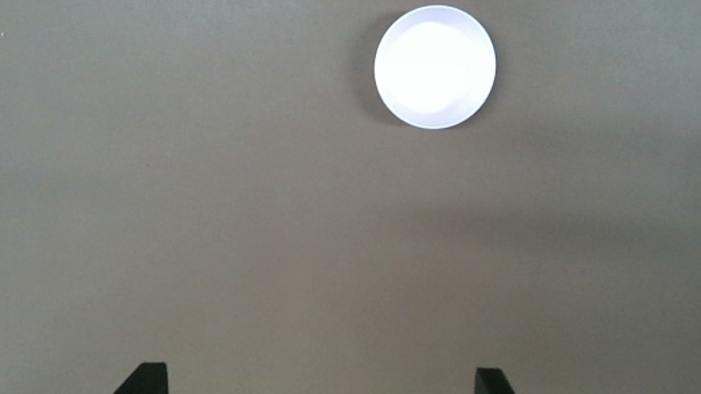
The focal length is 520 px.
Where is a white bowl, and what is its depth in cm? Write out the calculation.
Pixel: (435, 61)
Edge pixels: (391, 110), (478, 23)
Apparent span = sqrt((478 - 391)^2 + (110 - 23)^2) = 123 px
Real span ≈ 12.5 cm
Distance = focal length * real span / apparent span = 520 * 12.5 / 123 = 52.8 cm
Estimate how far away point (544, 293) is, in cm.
62.1
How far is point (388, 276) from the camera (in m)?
0.625
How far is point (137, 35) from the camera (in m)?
0.564
